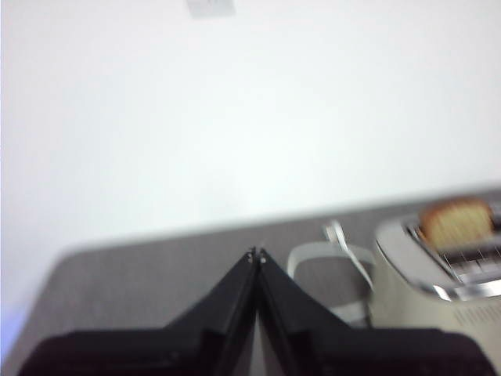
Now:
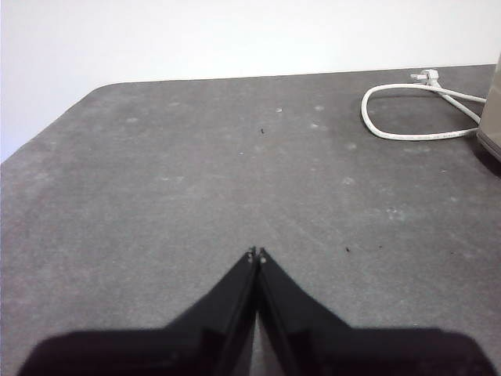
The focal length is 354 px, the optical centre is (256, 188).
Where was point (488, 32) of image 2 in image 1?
[377, 183]
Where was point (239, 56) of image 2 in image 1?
[185, 219]
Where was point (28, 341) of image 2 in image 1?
out of view
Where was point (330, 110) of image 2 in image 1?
hidden
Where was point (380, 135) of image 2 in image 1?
hidden
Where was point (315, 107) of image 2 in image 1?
hidden
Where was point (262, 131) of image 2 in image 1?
hidden
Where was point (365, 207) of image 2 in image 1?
out of view
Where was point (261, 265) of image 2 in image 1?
on the gripper
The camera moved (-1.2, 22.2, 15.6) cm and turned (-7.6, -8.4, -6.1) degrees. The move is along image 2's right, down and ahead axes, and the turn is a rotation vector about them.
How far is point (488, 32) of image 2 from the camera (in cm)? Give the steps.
Same point in image 1: (377, 183)
Lens distortion: small
With the camera's turn undone = (377, 183) rotated by (7.6, 8.4, 6.1) degrees = (442, 151)
Parallax in y = 151 − 32 = 119 px
Pixels from centre = 151 − 188 = -37 px
Depth = (focal length × move down − pixels from centre × move ahead) / parallax = (354 × 22.2 − (-37) × 15.6) / 119 = (7858.8 − (-577.2)) / 119 = 8436 / 119 = 70.9 cm
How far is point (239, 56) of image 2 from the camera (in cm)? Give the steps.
Same point in image 1: (185, 219)
Lens distortion: small
With the camera's turn undone = (185, 219) rotated by (7.6, 8.4, 6.1) degrees = (238, 167)
Parallax in y = 167 − 56 = 111 px
Pixels from centre = 167 − 188 = -21 px
Depth = (focal length × move down − pixels from centre × move ahead) / parallax = (354 × 22.2 − (-21) × 15.6) / 111 = (7858.8 − (-327.6)) / 111 = 8186.4 / 111 = 73.8 cm
